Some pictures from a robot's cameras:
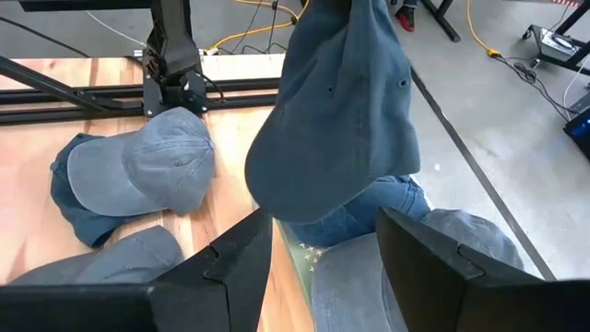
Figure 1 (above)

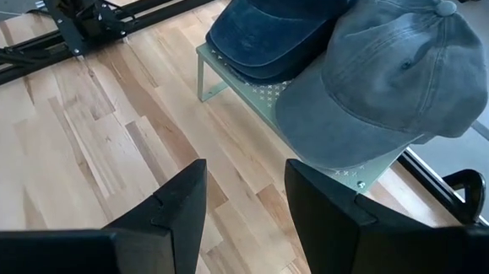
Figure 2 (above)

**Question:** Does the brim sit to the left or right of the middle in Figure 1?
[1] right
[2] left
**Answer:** [2] left

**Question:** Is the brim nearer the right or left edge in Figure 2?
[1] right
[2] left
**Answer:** [1] right

